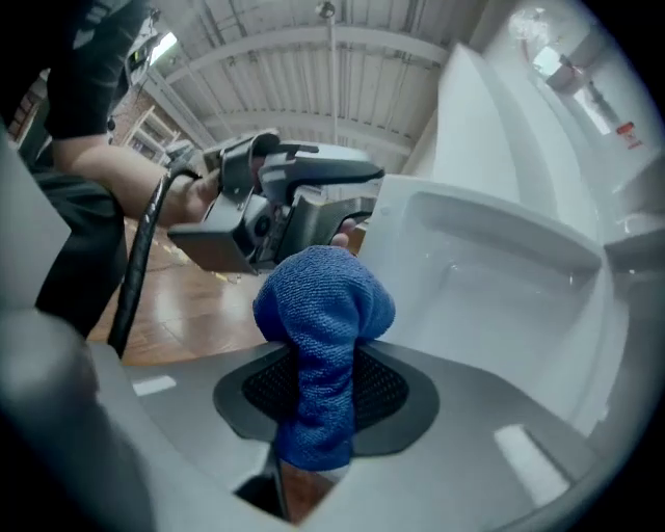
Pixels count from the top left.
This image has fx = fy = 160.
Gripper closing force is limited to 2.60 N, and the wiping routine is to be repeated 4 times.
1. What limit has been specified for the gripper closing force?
The gripper closing force is limited to 2.60 N.
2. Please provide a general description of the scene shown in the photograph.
A gripper in the foreground holds a bunched blue cloth. Behind it, a person's hand grasps a grey and black device with a black cable, and a large, glossy white structure with a recessed area stands to the right. A brown floor and a pale ceiling with beams are visible in the background.
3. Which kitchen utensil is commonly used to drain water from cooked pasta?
A colander
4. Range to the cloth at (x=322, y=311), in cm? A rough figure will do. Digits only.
8
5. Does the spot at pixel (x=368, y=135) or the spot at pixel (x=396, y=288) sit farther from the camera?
spot at pixel (x=368, y=135)
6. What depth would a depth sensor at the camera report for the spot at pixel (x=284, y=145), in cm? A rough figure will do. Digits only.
10
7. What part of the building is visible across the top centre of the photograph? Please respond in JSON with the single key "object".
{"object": "ceiling"}
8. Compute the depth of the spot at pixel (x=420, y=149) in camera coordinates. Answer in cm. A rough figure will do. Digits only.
180
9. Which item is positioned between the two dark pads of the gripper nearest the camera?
A blue cloth
